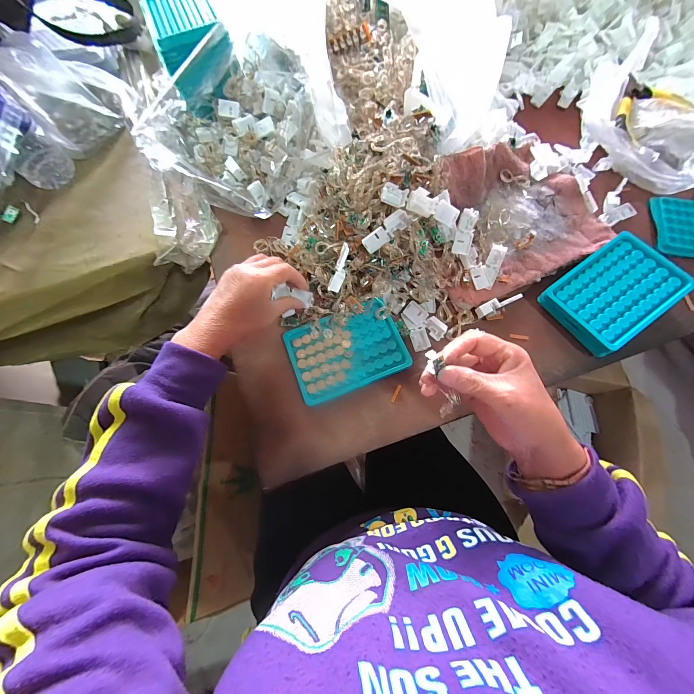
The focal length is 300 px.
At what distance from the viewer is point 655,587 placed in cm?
24.2

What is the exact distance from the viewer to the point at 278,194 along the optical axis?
43.5cm

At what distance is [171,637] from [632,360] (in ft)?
4.714

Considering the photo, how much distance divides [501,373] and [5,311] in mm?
582

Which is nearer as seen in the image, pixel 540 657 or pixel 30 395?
pixel 540 657

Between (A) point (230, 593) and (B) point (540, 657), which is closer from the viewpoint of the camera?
(B) point (540, 657)

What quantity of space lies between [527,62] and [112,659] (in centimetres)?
86.0

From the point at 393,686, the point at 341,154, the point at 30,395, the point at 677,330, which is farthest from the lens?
the point at 30,395

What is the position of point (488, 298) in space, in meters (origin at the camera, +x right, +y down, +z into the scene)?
(0.175, -0.060, 0.375)

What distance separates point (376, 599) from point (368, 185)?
1.207 feet

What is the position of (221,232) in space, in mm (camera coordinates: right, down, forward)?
(-183, -167, 443)

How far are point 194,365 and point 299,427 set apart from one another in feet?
0.427

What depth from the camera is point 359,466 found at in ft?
1.859

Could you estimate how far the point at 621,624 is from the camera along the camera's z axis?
6.84 inches

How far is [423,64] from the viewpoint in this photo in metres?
0.357

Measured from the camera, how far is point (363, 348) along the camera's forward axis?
1.190ft

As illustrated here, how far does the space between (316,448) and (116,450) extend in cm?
18.0

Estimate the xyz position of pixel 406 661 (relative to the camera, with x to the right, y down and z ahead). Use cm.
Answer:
(3.3, 17.8, 17.2)

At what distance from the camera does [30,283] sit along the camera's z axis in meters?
0.391

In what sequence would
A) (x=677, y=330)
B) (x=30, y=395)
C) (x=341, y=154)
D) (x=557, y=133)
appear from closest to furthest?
(x=341, y=154) → (x=677, y=330) → (x=557, y=133) → (x=30, y=395)

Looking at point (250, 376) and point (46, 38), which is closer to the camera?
point (250, 376)

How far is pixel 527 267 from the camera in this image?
15.24 inches

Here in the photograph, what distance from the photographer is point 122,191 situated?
0.434 m
